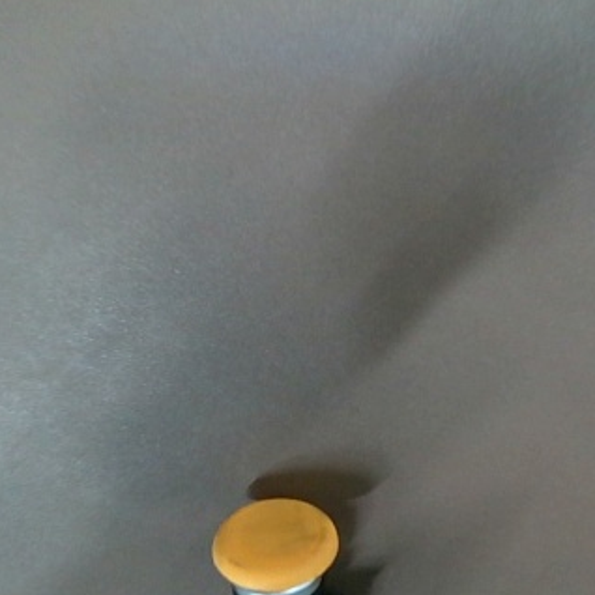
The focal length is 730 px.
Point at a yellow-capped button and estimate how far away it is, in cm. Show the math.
Pixel: (277, 545)
Edge pixels: (213, 560), (335, 530)
Size in the image = sqrt((335 - 213)^2 + (560 - 530)^2) = 126 px
Actual size: about 3.8 cm
Distance from the camera = focal length * actual size / size in the image = 730 * 3.8 / 126 = 22.0 cm
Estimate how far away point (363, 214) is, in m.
0.199
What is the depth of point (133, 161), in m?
0.192
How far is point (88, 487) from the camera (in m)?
0.241
